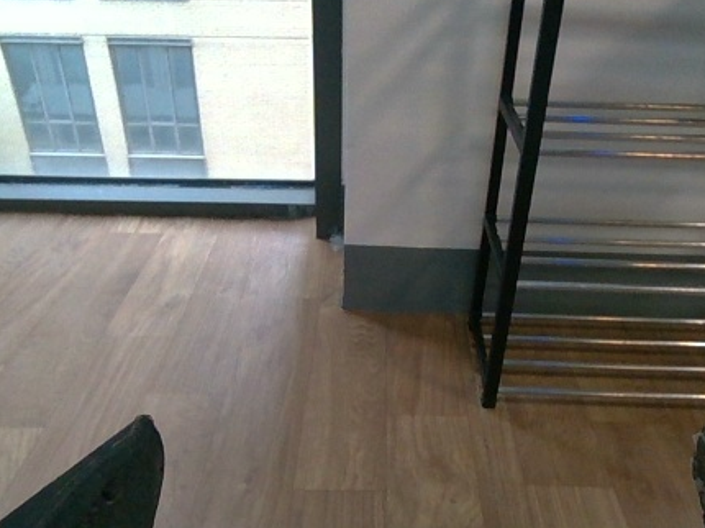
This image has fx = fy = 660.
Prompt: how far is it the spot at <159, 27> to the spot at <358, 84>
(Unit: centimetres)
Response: 64.5cm

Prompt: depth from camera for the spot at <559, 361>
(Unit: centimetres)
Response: 91.9cm

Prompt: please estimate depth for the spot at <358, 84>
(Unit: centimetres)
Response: 85.4cm

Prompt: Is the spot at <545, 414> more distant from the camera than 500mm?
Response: Yes

